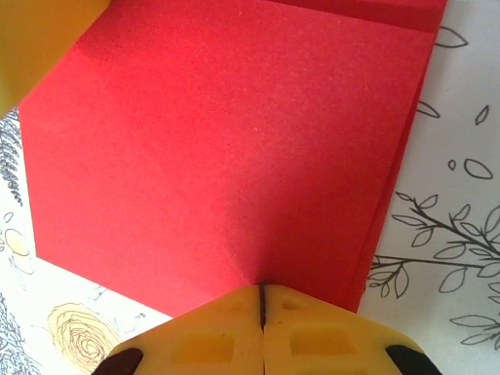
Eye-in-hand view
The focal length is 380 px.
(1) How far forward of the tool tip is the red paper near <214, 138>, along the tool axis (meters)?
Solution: Roughly 0.007 m.
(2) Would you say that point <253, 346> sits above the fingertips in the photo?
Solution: No.
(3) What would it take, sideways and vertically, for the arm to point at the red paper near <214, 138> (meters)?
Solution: About 0.011 m to the left and 0.041 m up.
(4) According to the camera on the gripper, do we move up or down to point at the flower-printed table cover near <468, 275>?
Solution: Move the hand up.
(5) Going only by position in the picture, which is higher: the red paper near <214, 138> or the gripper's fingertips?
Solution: In the picture, the red paper near <214, 138> appears higher than the gripper's fingertips.
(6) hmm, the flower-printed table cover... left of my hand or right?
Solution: It's right for the flower-printed table cover.
